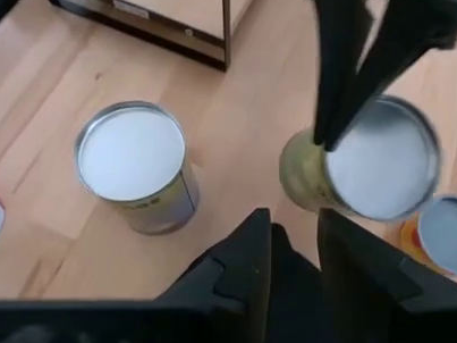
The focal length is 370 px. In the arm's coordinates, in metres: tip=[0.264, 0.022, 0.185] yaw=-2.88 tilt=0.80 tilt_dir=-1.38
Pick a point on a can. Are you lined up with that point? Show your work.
Can: at (380, 159)
Where the gripper would land if lowered vertically: (253, 301)
Offset right in the picture: about 0.059 m
Offset up in the picture: about 0.061 m
Picture right, in the arm's axes = (cos(yaw), sin(yaw)) = (cos(-2.88), sin(-2.88)) = (-0.966, -0.259)
Picture up, in the arm's axes = (-sin(yaw), cos(yaw)) = (0.259, -0.966)
Move = offset right * picture right + offset up * picture up = 0.059 * (-0.966, -0.259) + 0.061 * (0.259, -0.966) = (-0.041, -0.074) m
Target = tip + move = (0.264, 0.022) + (-0.041, -0.074) = (0.223, -0.052) m
Length of the move = sqrt((-0.041)^2 + (-0.074)^2) = 0.085 m
Lined up (within 0.02 m)? 0.085 >= 0.02, so no
